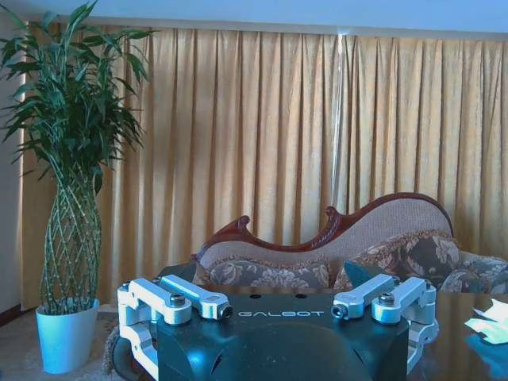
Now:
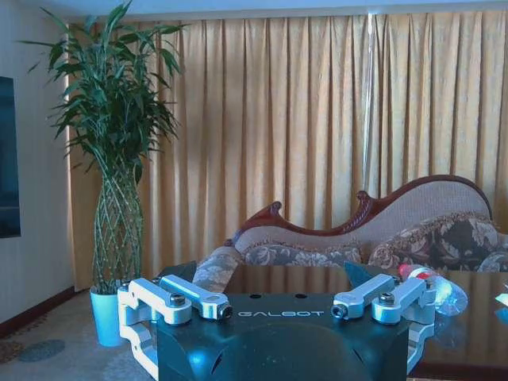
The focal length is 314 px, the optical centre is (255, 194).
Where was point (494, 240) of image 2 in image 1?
[455, 257]
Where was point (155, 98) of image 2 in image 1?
[120, 104]
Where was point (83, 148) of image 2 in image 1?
[37, 153]
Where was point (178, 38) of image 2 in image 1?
[148, 45]
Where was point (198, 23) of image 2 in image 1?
[170, 31]
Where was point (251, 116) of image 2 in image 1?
[221, 128]
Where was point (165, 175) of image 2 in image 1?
[129, 185]
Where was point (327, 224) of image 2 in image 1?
[295, 240]
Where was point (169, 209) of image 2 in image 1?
[132, 221]
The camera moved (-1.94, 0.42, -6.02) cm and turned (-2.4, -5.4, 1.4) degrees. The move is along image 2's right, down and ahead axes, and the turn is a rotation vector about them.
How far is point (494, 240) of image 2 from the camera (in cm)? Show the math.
Same point in image 1: (455, 257)
Lens distortion: small
Without the rotation = (455, 257) rotated by (2.4, 5.4, -1.4) degrees = (499, 242)
Shift in x = 499 - 494 = 5 px, too small to triangulate
Depth ~ 170.5 cm
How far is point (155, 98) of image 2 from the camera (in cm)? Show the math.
Same point in image 1: (120, 104)
Lens distortion: small
Without the rotation = (120, 104) rotated by (2.4, 5.4, -1.4) degrees = (150, 96)
Shift in x = 150 - 155 = -5 px, too small to triangulate
Depth ~ 263.0 cm
